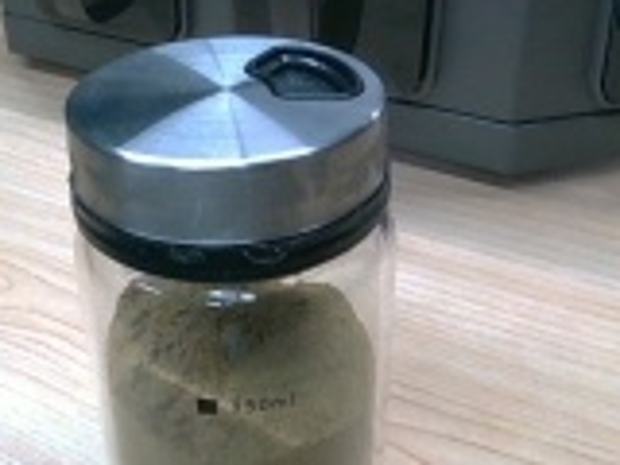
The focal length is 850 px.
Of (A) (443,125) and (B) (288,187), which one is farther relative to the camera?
(A) (443,125)

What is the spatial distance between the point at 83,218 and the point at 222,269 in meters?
0.02

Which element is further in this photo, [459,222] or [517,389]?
[459,222]

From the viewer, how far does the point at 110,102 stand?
0.12 meters

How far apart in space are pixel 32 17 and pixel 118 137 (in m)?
0.27

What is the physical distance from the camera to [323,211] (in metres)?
0.12

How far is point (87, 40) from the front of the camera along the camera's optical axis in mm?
342

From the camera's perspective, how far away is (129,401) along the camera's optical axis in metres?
0.13

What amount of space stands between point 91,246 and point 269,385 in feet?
0.11

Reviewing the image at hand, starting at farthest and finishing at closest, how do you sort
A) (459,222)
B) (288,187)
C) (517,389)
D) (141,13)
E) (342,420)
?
(141,13)
(459,222)
(517,389)
(342,420)
(288,187)

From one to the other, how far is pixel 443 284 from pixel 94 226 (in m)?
0.14

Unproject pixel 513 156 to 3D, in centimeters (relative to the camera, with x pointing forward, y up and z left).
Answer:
(28.0, 2.5, -6.8)

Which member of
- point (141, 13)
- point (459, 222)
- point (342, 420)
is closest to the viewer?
point (342, 420)

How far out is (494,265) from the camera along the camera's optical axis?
25.2 centimetres

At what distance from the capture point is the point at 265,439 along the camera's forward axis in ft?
0.43

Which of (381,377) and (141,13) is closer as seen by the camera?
(381,377)

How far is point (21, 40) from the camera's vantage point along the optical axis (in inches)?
14.34

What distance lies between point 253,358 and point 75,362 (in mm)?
105

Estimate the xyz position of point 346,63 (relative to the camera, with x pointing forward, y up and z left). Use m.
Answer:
(0.132, 0.027, -0.006)

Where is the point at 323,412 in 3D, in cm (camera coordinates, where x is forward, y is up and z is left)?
(13.4, -2.8, -0.2)

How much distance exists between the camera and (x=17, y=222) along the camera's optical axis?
268mm

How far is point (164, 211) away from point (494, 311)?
14.1 centimetres

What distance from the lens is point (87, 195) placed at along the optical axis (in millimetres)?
119
